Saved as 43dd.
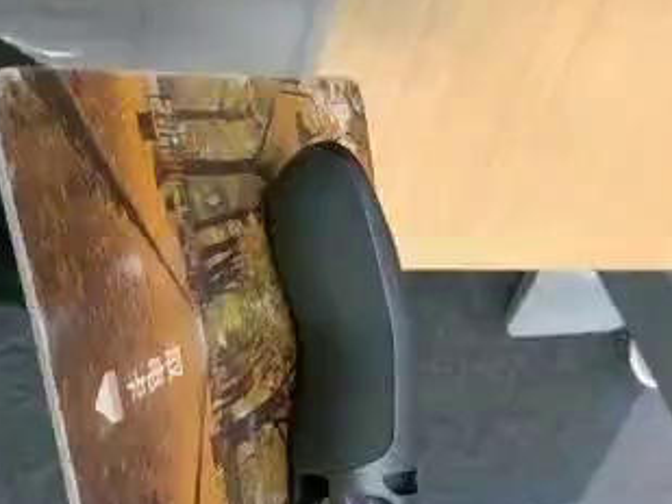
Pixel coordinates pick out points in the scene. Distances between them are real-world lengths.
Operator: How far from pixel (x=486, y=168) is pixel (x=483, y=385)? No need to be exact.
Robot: 129cm
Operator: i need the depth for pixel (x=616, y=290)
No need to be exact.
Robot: 129cm
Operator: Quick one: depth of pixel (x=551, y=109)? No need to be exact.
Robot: 26cm
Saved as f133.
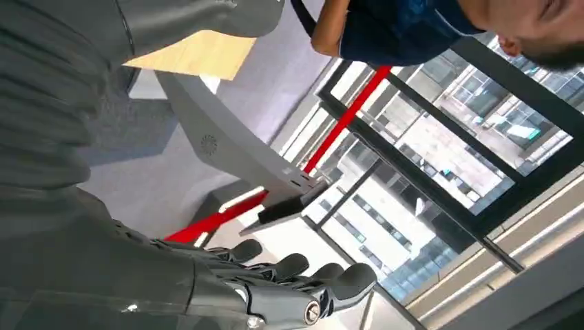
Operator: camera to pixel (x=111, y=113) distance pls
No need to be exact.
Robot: 145cm
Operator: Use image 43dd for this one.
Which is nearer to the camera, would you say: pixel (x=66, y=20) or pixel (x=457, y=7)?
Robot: pixel (x=66, y=20)
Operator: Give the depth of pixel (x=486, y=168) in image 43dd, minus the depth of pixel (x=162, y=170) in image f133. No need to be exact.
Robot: -191cm
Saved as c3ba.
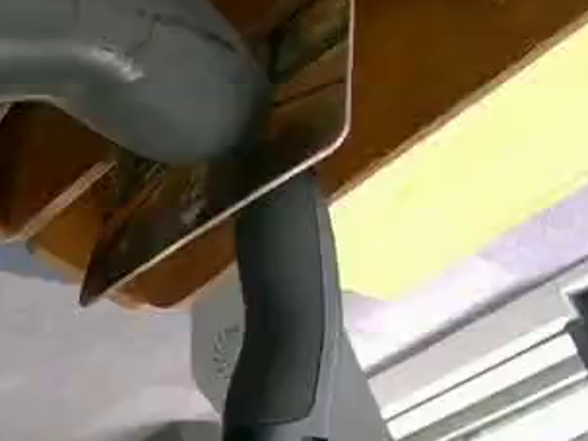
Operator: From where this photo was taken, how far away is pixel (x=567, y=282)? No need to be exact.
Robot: 277cm
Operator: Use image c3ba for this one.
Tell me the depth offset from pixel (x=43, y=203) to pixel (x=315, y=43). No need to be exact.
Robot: -4cm
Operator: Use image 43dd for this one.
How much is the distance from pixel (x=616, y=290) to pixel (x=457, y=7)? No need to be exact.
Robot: 113cm
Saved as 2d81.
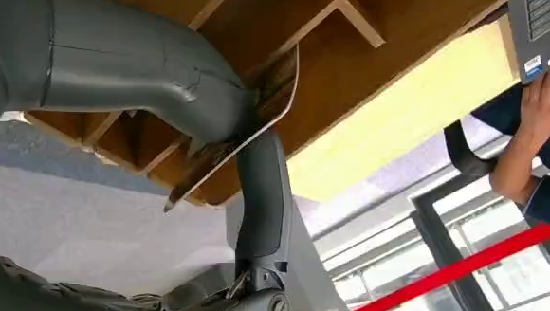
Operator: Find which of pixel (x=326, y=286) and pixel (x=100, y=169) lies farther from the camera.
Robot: pixel (x=100, y=169)
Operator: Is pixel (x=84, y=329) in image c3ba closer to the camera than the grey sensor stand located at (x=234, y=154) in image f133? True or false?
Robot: false
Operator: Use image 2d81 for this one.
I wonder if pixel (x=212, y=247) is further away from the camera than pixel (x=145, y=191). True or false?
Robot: true
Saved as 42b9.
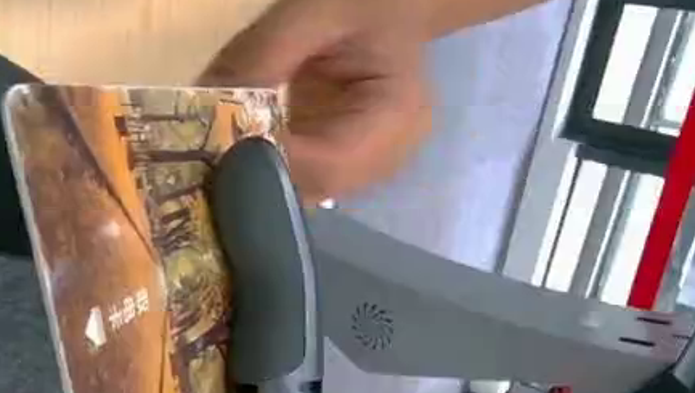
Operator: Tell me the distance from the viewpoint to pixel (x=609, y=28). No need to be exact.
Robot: 277cm
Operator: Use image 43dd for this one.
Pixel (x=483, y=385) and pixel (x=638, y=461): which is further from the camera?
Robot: pixel (x=638, y=461)
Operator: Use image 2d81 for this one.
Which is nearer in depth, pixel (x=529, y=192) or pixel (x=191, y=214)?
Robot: pixel (x=529, y=192)
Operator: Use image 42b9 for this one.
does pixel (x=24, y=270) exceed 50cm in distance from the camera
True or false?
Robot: true
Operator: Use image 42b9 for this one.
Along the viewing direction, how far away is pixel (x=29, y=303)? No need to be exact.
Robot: 123cm
